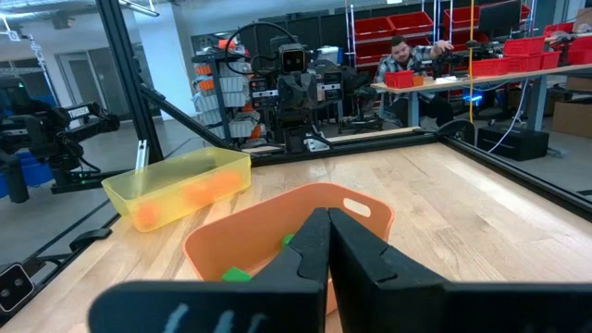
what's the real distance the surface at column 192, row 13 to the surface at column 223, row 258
About 5101 millimeters, straight-line.

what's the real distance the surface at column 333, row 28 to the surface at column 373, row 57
About 728 millimeters, straight-line.

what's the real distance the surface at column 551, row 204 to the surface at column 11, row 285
About 722 millimeters, straight-line.

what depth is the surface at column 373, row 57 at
Maybe 4390 millimeters.

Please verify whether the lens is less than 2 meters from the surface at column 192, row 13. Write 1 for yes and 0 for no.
0

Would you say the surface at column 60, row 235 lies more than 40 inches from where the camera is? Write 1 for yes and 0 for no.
1

